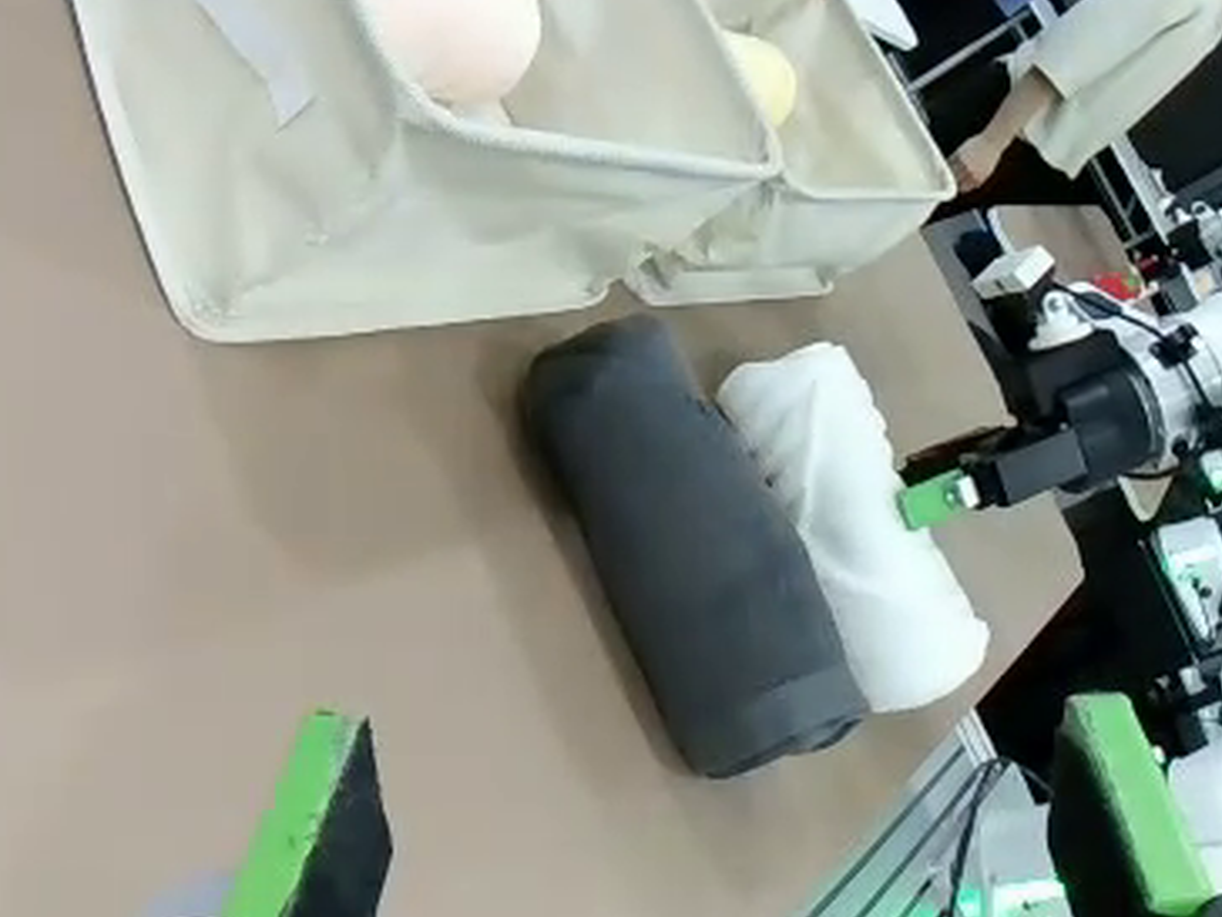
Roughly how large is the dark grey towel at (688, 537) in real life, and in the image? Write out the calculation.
True span ≈ 20.0 cm
Endpoints: (591, 329), (789, 751)
Apparent span = √((789 - 591)² + (751 - 329)²) = 466 px
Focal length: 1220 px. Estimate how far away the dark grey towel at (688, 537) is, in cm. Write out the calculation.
Distance from the camera = focal length · true span / apparent span = 1220 · 20.0 / 466 = 52.4 cm
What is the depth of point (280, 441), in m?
0.432
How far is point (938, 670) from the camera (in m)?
0.648
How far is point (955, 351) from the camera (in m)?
1.104
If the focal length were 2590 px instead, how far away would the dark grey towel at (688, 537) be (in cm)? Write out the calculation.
Distance from the camera = focal length · true span / apparent span = 2590 · 20.0 / 466 = 111.2 cm
